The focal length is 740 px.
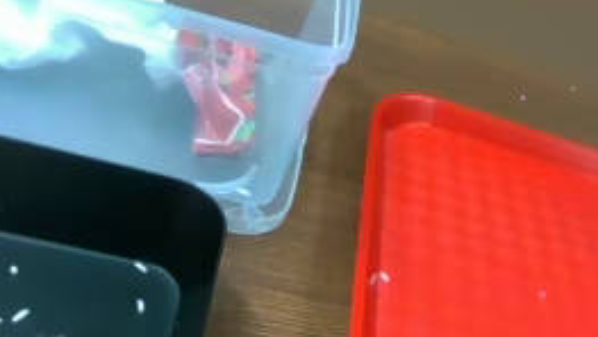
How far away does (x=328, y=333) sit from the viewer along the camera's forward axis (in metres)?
0.331

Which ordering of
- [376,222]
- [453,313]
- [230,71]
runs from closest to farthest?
[230,71] < [453,313] < [376,222]

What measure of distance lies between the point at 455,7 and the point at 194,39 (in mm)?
348

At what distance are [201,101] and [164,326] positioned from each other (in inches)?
3.79

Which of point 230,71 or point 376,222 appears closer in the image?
point 230,71

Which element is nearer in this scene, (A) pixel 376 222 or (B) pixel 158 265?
(B) pixel 158 265

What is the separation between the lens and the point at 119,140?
1.213 ft

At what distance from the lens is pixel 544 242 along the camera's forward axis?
0.420 m

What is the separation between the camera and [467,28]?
0.607 m

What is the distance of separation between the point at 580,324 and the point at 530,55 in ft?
1.012

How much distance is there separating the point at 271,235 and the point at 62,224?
0.094 meters

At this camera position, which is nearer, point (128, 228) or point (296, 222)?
point (128, 228)

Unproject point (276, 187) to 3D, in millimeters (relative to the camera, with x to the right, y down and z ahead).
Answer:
(-9, 9, 377)

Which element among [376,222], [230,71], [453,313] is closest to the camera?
[230,71]

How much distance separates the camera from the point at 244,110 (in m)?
0.338

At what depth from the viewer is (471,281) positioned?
37.7 cm

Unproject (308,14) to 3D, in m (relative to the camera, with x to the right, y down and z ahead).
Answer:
(0.007, -0.097, 0.471)

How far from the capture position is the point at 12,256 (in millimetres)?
319

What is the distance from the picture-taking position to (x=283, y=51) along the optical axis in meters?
0.306

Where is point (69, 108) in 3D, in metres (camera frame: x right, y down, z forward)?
(-0.101, -0.028, 0.362)

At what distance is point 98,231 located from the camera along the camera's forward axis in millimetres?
326

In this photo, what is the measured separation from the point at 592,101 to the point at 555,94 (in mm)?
39

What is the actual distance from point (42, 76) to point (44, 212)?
6.6 centimetres
